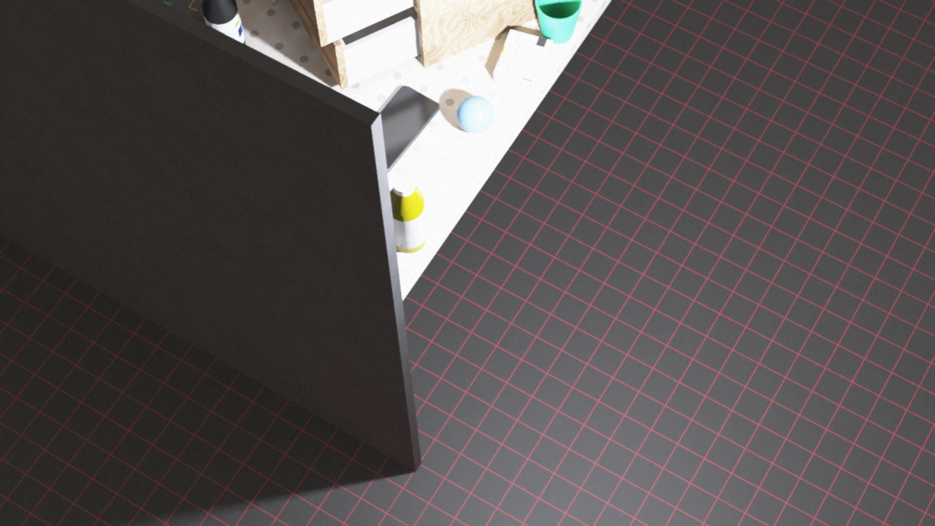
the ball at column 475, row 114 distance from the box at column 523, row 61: 0.13 m.
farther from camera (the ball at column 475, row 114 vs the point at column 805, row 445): The point at column 805, row 445.
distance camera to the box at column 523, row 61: 2.49 m.
